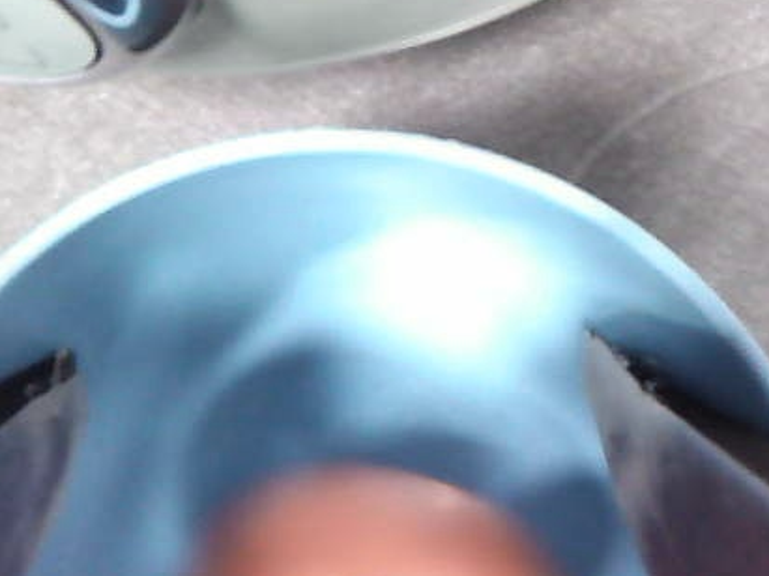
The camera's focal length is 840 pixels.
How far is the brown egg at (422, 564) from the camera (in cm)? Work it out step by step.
Real span ≈ 5.1 cm
Endpoints: (199, 564), (547, 564)
Span in the image = 547 - 199 = 348 px
Distance from the camera = focal length * real span / span in the image = 840 * 5.1 / 348 = 12.3 cm
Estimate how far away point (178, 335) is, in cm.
13.7
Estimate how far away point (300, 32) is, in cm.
11.7
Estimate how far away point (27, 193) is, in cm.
17.0
